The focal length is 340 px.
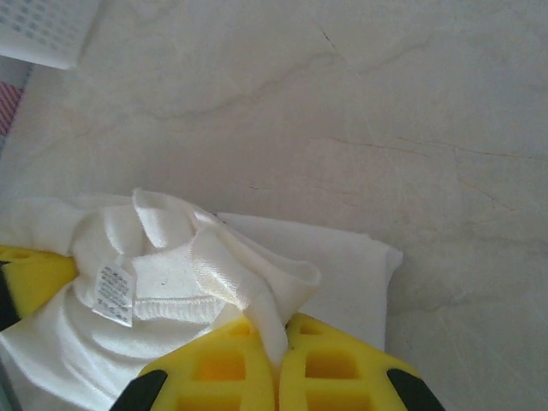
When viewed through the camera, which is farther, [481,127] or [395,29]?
[395,29]

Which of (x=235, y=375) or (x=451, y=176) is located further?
(x=451, y=176)

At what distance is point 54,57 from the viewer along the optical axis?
1.313 feet

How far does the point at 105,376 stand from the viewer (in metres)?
0.166

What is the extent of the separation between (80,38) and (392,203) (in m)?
0.426

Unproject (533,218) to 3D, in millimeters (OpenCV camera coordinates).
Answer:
(118, 5, 149)

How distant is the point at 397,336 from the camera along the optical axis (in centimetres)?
17.1

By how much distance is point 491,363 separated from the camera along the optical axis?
148 millimetres

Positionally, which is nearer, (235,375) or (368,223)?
(235,375)

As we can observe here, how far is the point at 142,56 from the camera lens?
35.3 centimetres

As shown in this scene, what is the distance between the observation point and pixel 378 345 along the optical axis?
169mm

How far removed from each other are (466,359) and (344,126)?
0.139 meters

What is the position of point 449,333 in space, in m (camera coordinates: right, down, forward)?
(0.086, 0.060, 0.159)

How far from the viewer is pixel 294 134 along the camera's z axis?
0.748 ft

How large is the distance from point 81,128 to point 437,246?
40.4cm

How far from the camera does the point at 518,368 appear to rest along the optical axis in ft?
0.470

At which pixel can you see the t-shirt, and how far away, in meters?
(171,300), 0.142 meters

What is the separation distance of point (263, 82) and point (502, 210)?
0.176 metres
